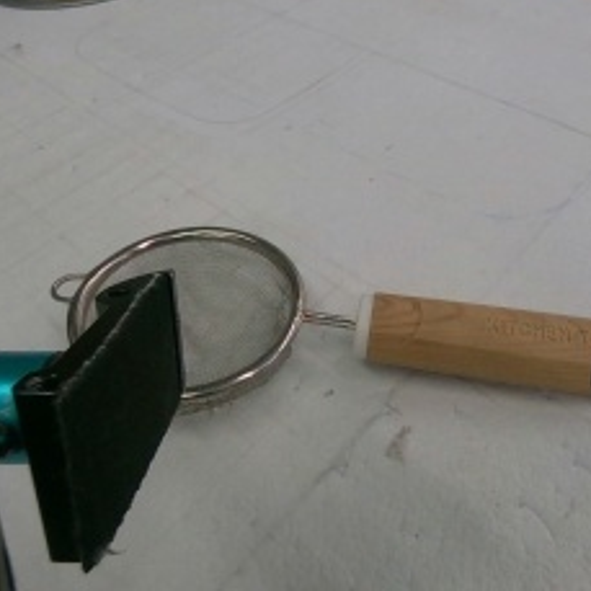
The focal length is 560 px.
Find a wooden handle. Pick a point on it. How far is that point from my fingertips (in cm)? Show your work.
Where the fingertips would meet: at (373, 313), depth ≈ 11.2 cm
Wooden handle: at (496, 344), depth ≈ 15.2 cm
Forward = object depth - fingertip depth = 15.2 - 11.2 = 4.0 cm
Right of the fingertips ≈ 3.7 cm
Down from the fingertips ≈ 1.1 cm
Straight-line distance = √(forward² + right² + down²) = √(4.0² + 3.7² + 1.1²) = 5.6 cm
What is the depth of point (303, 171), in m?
0.226
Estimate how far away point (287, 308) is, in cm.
17.9
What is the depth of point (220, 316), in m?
0.180
